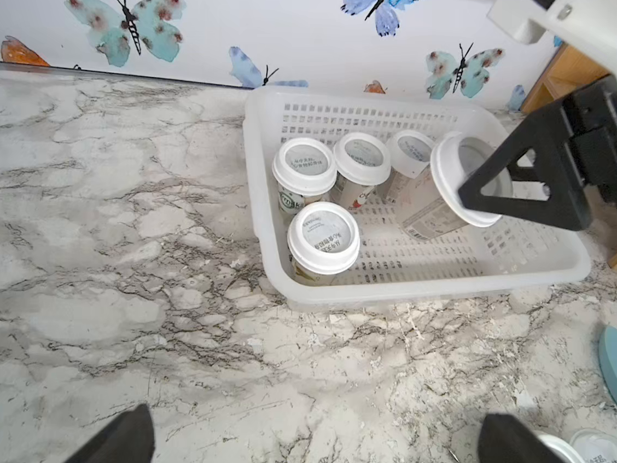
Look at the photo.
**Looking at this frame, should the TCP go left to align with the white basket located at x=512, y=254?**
No.

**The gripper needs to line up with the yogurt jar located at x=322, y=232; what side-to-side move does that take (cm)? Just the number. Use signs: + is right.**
+0.8

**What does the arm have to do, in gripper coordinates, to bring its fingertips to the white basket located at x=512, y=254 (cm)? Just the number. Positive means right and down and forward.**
[+23.4, +14.1, +30.9]

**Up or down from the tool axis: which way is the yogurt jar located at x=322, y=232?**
down

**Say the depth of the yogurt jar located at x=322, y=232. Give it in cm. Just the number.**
34.6

